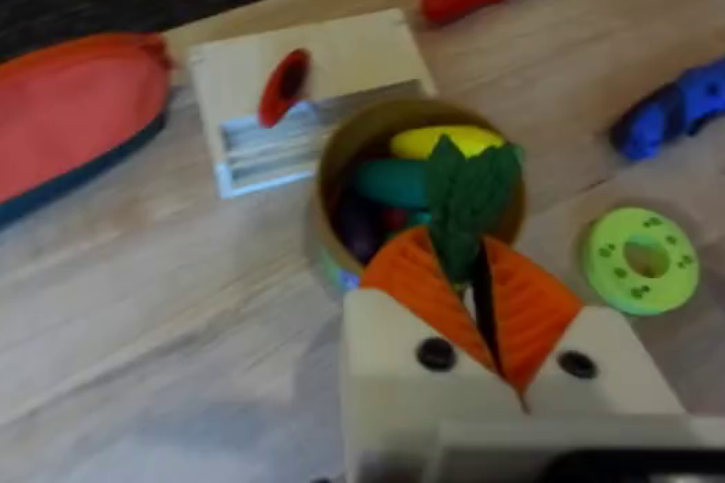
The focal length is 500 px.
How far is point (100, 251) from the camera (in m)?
0.398
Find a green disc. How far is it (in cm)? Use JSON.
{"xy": [638, 256], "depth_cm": 42.3}
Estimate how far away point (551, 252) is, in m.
0.428
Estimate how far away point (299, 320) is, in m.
0.385
